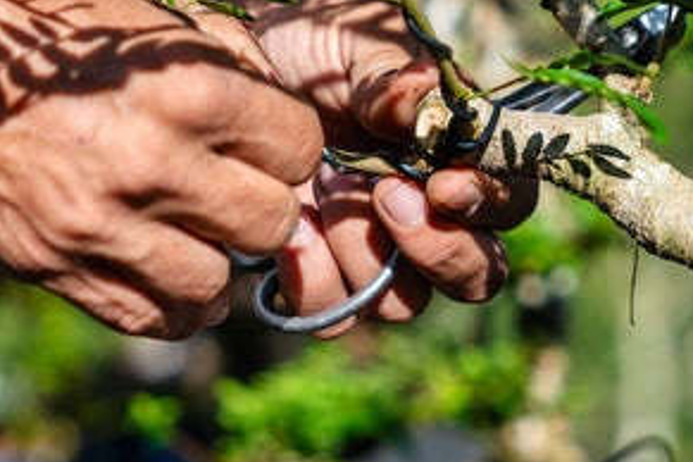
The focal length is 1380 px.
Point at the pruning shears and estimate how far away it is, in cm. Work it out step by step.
Position in the image: (515, 101)
Endpoints: (263, 320), (672, 10)
Apparent size = √((672 - 263)² + (320 - 10)²) = 513 px
Physical size ≈ 16.6 cm
Depth = focal length × physical size / apparent size = 1380 × 16.6 / 513 = 44.7 cm
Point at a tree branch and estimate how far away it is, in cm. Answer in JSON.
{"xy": [615, 182], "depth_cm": 41.2}
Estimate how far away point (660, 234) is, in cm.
40.6
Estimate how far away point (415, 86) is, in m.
0.458
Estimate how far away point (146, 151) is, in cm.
42.9
